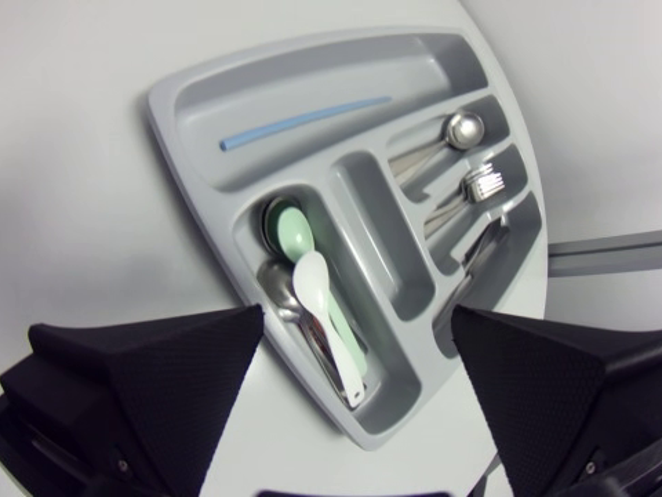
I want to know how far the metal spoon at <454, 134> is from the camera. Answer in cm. 31.5
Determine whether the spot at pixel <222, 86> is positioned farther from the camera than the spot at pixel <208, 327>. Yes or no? yes
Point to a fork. <480, 180>
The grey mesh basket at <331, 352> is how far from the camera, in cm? no grey mesh basket in view
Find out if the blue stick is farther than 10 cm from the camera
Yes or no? yes
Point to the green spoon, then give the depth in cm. <294, 231>, 19.5 cm
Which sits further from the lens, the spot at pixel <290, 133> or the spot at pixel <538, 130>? spot at pixel <538, 130>
